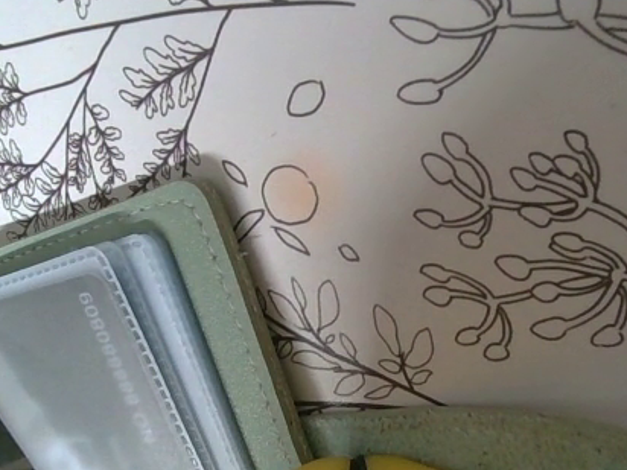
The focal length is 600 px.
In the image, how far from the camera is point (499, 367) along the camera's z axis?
0.254 feet

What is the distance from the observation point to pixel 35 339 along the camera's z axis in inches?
4.10

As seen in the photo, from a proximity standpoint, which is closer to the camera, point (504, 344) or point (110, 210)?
point (504, 344)

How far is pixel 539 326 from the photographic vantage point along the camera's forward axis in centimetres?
7.3

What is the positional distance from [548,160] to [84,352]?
7.8 cm

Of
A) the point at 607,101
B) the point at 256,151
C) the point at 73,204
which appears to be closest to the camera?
the point at 607,101

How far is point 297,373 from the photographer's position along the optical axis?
0.09 m

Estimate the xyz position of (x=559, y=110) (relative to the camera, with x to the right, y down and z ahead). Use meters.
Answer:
(0.028, -0.014, 0.065)

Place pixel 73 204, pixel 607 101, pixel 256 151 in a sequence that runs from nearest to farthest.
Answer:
pixel 607 101
pixel 256 151
pixel 73 204

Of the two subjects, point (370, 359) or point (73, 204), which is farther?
point (73, 204)

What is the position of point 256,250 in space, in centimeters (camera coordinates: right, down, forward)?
(-0.9, 0.2, 9.1)

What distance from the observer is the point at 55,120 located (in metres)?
0.10

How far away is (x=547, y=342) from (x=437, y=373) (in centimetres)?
1.6

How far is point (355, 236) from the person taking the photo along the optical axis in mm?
82

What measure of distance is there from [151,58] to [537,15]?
5.5cm

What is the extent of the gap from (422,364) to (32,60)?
8.0cm

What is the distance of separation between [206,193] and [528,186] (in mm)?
46

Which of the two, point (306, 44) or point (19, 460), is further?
point (19, 460)

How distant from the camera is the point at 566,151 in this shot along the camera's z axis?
0.07 metres

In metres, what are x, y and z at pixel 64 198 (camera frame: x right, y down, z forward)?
(-0.044, -0.006, 0.108)

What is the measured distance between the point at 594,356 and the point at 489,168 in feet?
0.09

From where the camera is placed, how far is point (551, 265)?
0.231 feet

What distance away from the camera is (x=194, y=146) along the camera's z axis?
9.1cm
